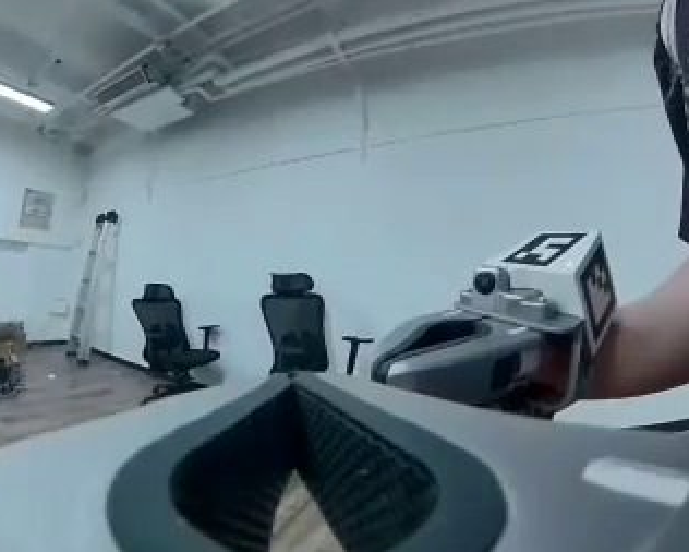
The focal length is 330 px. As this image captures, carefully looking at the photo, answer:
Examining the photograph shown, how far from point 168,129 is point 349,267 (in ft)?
9.375

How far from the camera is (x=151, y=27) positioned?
2125 millimetres

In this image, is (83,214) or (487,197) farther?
(83,214)

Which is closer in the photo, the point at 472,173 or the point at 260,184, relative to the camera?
the point at 472,173

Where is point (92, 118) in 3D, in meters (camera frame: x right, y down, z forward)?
(-3.173, -1.932, 3.091)

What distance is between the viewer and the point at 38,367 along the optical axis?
2.784m

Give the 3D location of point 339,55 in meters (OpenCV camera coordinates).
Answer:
(0.010, -1.607, 2.093)

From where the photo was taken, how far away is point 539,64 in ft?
6.729

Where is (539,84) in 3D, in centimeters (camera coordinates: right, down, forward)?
(150.1, -133.6, 206.0)

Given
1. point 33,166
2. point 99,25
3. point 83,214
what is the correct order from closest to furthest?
point 99,25 → point 33,166 → point 83,214

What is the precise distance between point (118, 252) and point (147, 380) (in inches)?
67.41

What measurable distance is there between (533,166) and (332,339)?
1.907m

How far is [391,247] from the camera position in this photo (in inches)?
95.88

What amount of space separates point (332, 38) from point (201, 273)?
7.960 ft

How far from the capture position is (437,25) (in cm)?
182.0

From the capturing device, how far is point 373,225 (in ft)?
8.144

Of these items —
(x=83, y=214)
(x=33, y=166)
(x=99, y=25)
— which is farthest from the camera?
(x=83, y=214)

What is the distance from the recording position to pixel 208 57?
2.344 m

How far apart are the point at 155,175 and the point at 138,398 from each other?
2518mm

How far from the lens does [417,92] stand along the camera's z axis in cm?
237.7

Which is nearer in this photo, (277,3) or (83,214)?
(277,3)

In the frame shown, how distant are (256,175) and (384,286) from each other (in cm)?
155.6

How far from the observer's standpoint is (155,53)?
2322 mm
